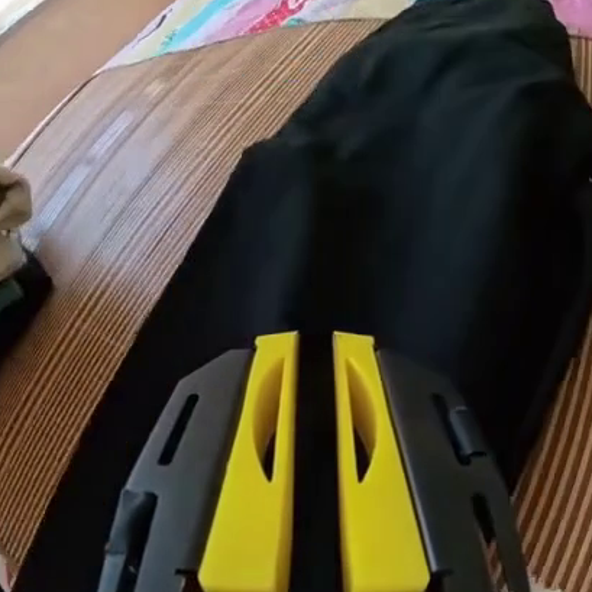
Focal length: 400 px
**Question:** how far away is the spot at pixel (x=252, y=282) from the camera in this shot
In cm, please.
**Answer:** Its depth is about 38.4 centimetres.

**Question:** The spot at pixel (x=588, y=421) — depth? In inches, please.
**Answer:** Approximately 9.1 inches.

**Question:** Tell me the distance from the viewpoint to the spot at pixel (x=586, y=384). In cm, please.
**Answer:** I'd say 24.4 centimetres.

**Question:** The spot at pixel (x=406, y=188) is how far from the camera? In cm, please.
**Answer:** That's 37.9 centimetres.

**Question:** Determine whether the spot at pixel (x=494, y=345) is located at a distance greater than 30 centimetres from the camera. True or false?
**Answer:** False.

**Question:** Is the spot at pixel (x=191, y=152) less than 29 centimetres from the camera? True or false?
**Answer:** False.

